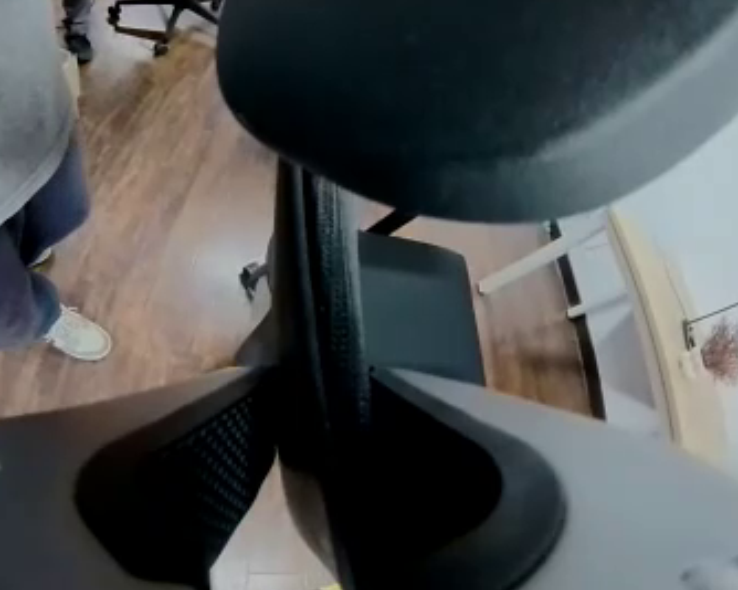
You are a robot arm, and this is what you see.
the surface at (60, 246) or the surface at (98, 32) in front - The surface at (60, 246)
Distance (the surface at (162, 74), the surface at (169, 118)) - 10.7 in
the surface at (169, 118) vs the surface at (564, 286) farther - The surface at (564, 286)
the surface at (162, 74) depth - 40.3 in
